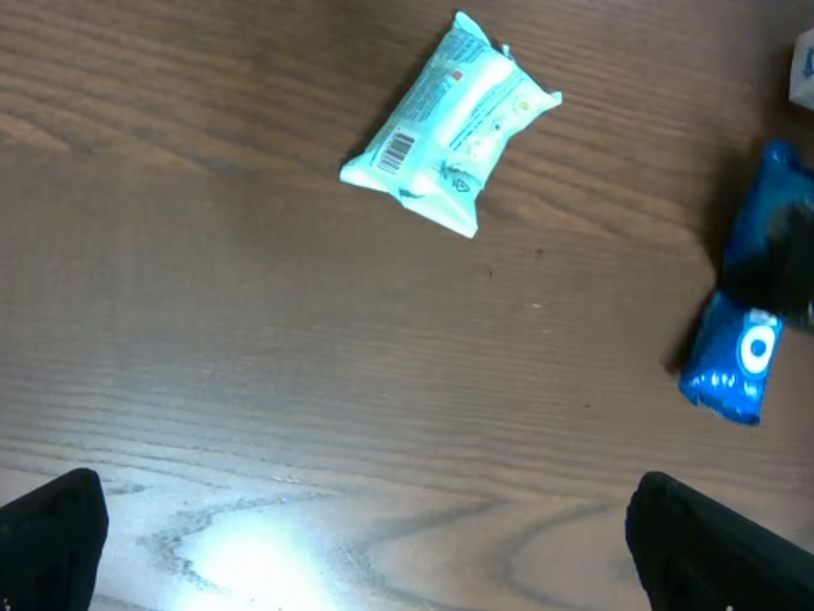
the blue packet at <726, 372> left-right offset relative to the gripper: Right: 23.7 cm.
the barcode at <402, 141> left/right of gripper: Right.
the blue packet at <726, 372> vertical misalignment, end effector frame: Down: 12.3 cm.
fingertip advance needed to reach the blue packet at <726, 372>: 23.1 cm.
